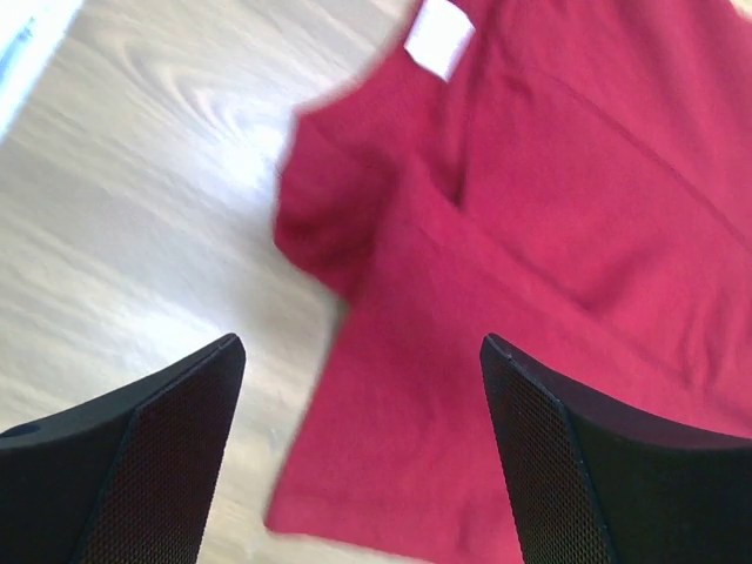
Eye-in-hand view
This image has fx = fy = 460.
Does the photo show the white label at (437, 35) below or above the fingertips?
above
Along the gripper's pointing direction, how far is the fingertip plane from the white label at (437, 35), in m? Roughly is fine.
about 0.13 m
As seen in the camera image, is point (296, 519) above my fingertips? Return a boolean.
false
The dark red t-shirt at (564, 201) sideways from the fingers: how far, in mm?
right by 100 mm
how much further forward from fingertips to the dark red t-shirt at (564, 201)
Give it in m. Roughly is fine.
about 0.10 m
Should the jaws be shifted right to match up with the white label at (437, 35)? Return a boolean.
true
